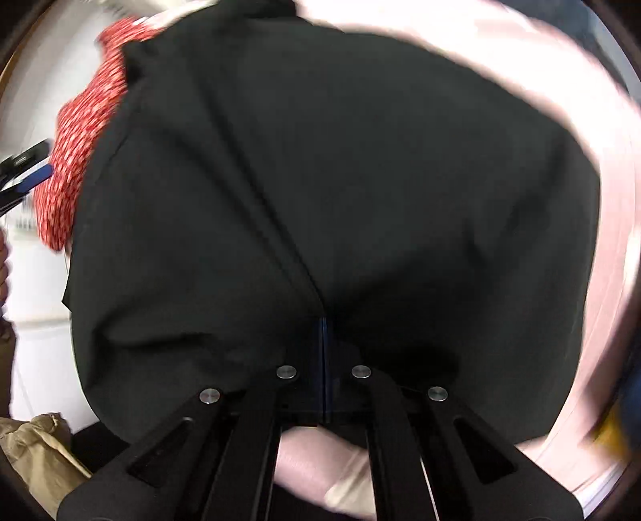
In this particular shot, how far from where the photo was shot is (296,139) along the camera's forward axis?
0.121m

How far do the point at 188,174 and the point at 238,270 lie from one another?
0.065 meters

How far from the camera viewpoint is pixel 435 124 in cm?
11.7

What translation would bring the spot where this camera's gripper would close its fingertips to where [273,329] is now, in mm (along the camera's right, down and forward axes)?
(-25, 1, 0)

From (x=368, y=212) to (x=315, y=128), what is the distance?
0.054 meters

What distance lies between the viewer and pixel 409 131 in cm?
11.8

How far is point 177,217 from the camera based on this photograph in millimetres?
125

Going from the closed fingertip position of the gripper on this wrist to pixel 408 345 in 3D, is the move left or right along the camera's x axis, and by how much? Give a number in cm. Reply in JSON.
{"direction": "right", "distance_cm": 5.0}

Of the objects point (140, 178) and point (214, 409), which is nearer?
point (214, 409)

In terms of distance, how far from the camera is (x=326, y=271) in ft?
0.418

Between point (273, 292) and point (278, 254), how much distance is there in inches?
0.80

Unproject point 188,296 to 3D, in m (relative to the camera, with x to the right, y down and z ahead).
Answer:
(-0.077, 0.022, 0.130)

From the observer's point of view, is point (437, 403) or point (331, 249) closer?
point (437, 403)

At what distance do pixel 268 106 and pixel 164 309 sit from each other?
0.453 feet

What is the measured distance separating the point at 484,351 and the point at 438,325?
3.9 centimetres

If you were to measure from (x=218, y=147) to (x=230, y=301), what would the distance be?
0.089 meters

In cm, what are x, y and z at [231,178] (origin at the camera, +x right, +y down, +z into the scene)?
(-4.7, -4.5, 12.4)

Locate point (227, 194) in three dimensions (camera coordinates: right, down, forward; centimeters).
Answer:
(-4.9, -3.6, 12.5)

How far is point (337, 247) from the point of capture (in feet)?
0.412

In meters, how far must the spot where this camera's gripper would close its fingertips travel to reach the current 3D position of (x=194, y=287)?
0.076

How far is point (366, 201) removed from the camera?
0.122 meters

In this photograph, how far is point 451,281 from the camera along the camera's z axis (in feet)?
0.410

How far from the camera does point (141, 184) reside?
125 millimetres

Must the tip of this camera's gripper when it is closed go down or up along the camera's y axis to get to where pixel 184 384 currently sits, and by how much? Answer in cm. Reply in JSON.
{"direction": "down", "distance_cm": 4.7}
